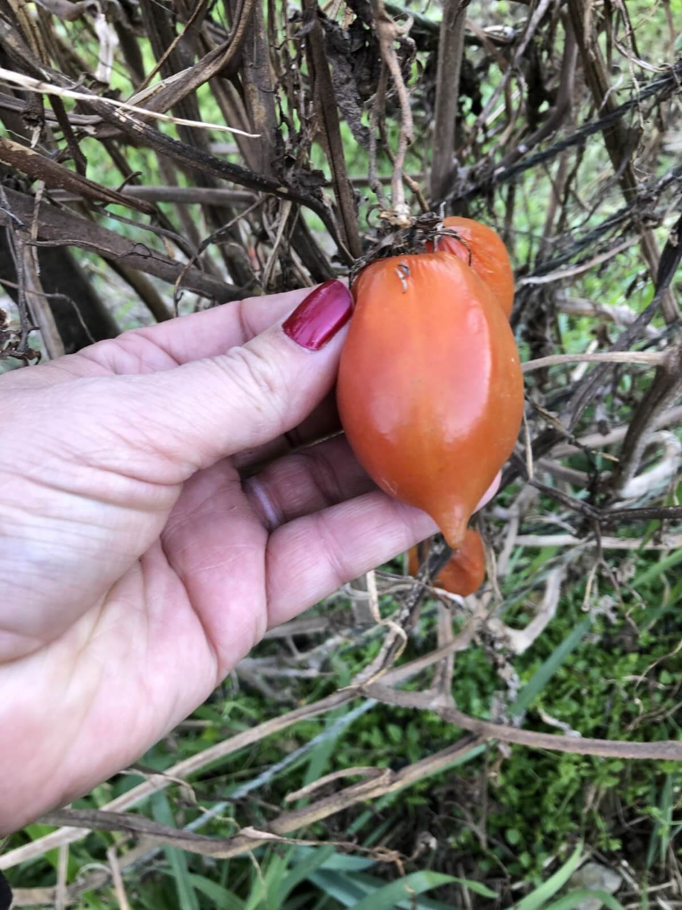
The breadth of the orange tomato @ [429, 384] is about 4.6 cm.
Measured end to end, the orange tomato @ [429, 384] is approximately 7.4 cm.
